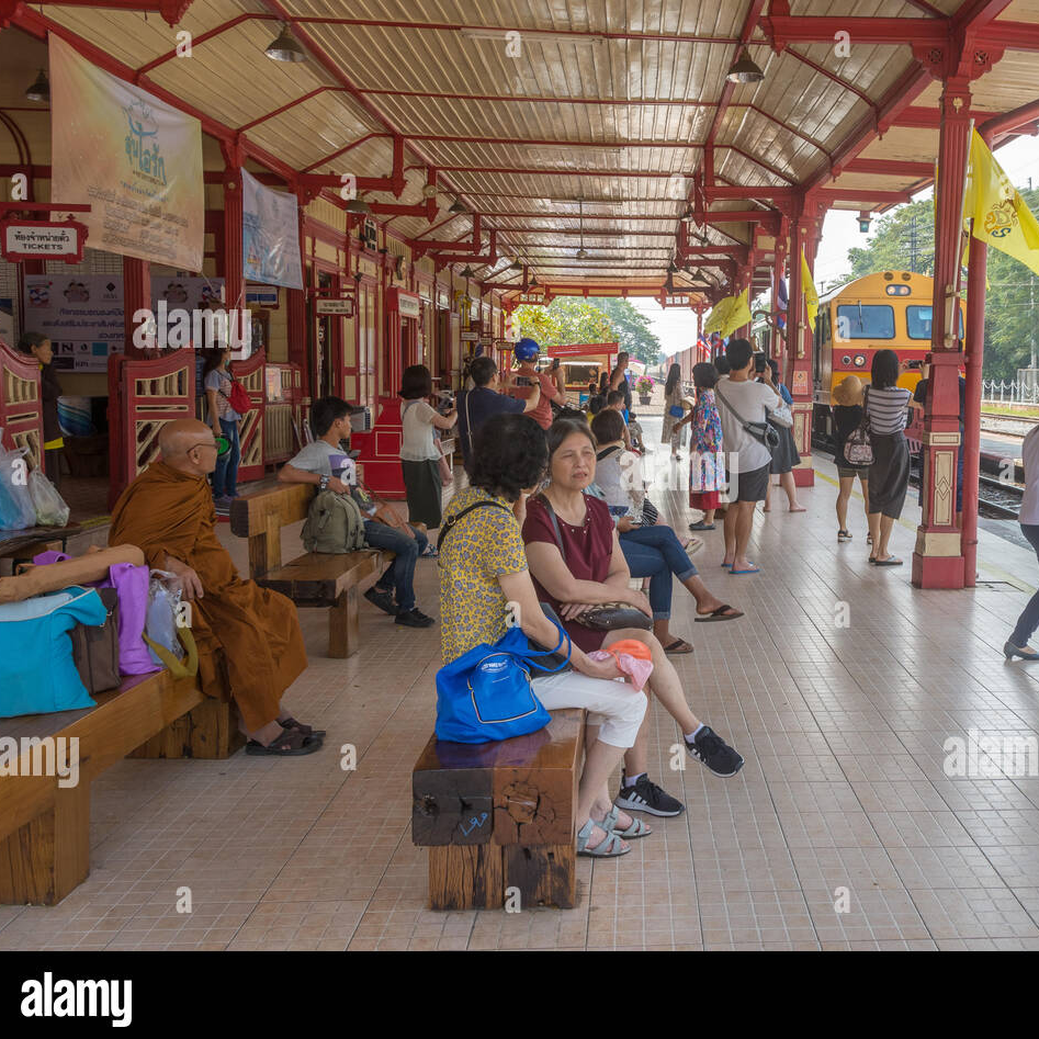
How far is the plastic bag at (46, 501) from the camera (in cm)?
586.3
